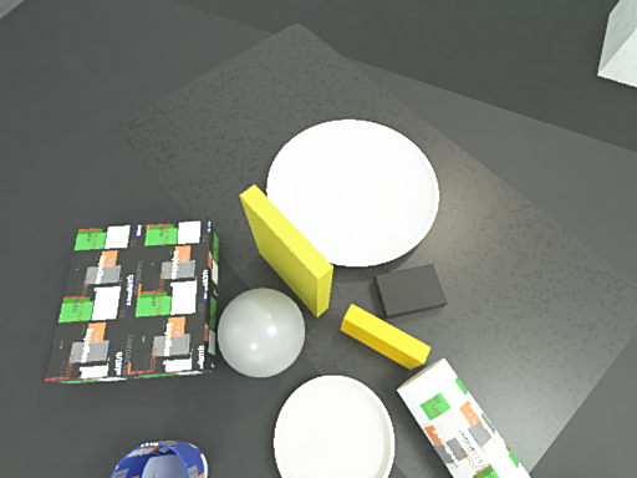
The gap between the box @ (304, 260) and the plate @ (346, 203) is 13 mm.
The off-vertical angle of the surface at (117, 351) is 90 degrees.
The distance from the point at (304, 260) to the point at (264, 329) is 60 mm.
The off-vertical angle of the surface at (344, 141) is 69 degrees.
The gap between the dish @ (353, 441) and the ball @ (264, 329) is 20 mm.
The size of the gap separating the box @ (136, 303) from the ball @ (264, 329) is 11 mm.
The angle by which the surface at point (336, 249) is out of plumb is 68 degrees.
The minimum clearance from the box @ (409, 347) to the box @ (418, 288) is 14 mm.
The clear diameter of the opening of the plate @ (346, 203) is 162 mm.
